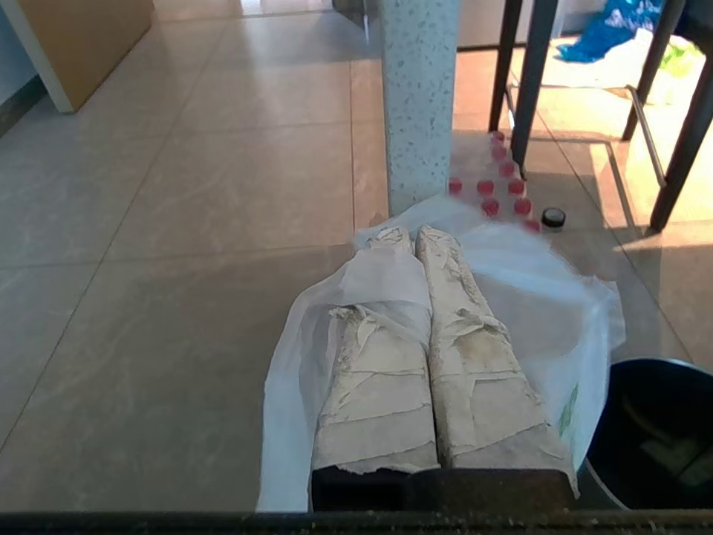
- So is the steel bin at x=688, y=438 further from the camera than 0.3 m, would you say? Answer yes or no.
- yes
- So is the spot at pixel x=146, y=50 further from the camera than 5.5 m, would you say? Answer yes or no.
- no
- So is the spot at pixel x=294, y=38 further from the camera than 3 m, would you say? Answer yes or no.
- no
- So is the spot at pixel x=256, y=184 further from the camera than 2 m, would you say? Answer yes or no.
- no
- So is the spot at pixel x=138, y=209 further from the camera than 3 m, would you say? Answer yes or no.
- no
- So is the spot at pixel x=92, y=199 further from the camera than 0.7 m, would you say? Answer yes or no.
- yes
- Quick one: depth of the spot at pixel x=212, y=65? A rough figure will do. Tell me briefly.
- The spot at pixel x=212, y=65 appears at a camera distance of 2.0 m.
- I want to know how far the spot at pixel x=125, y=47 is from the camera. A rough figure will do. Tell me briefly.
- The depth of the spot at pixel x=125, y=47 is 2.2 m.
